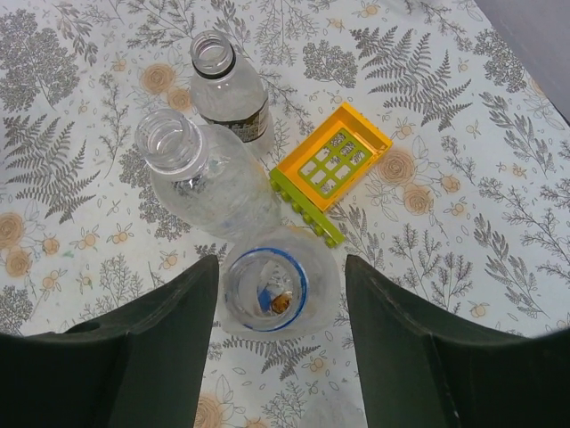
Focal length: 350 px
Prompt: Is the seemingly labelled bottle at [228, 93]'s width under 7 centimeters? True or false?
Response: true

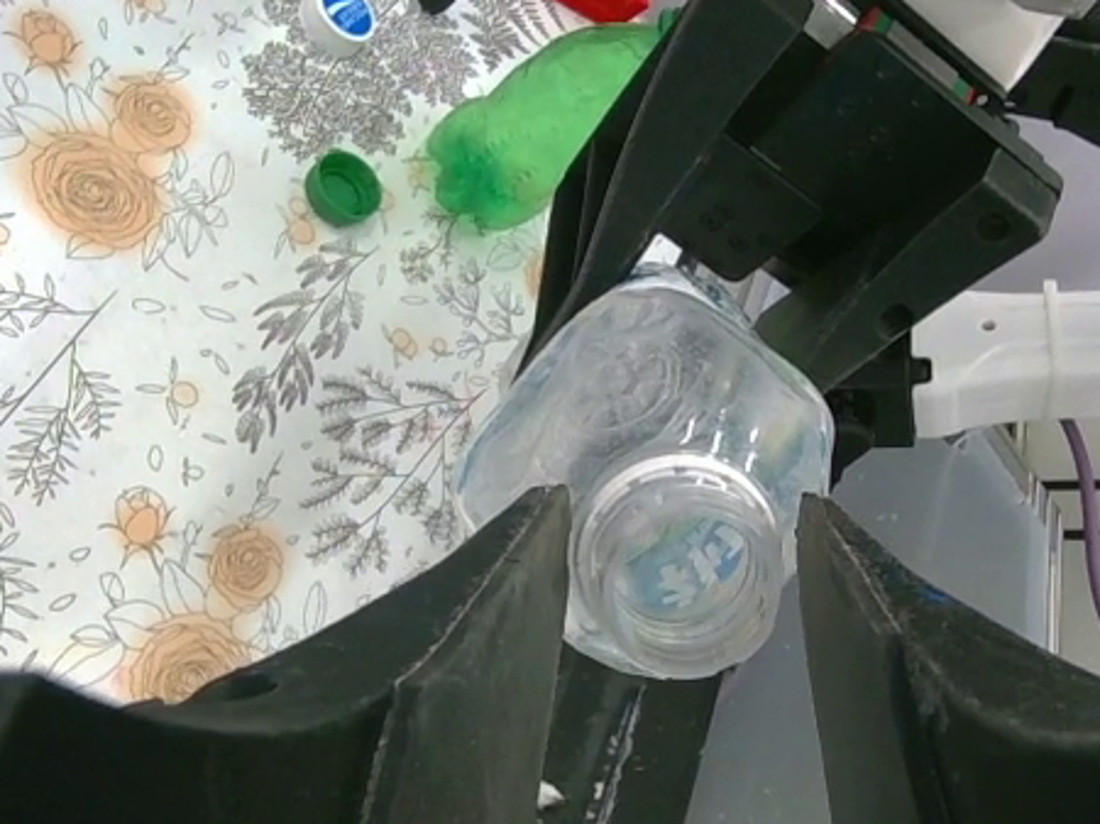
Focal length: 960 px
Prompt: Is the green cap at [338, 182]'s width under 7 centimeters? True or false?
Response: true

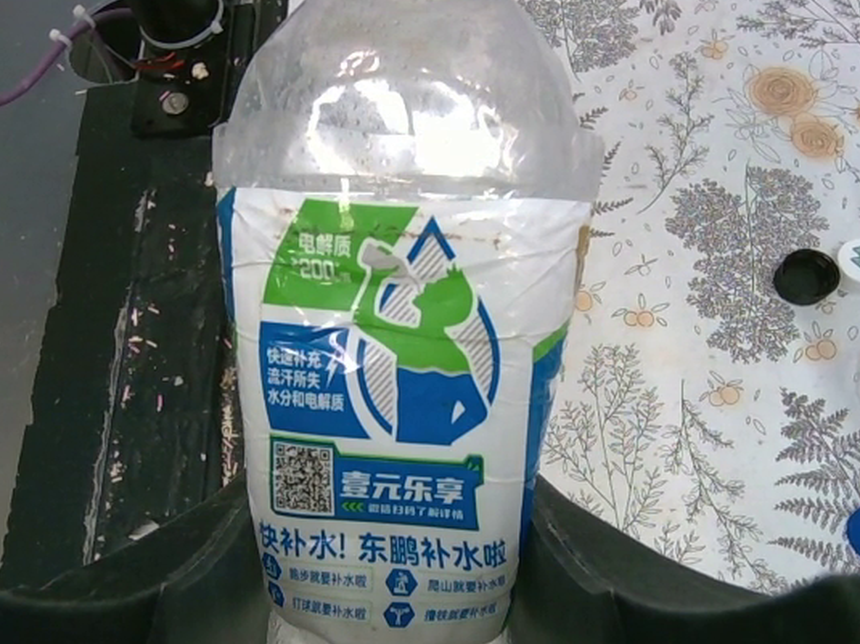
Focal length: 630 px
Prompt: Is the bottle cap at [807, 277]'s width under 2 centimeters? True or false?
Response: false

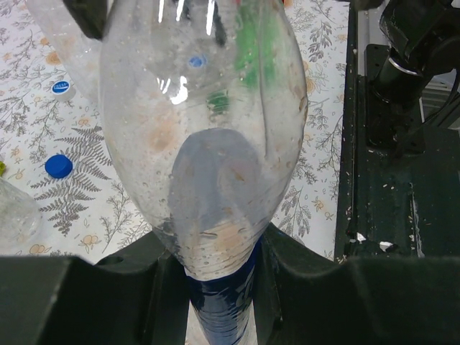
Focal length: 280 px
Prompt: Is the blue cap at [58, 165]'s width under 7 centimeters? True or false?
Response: true

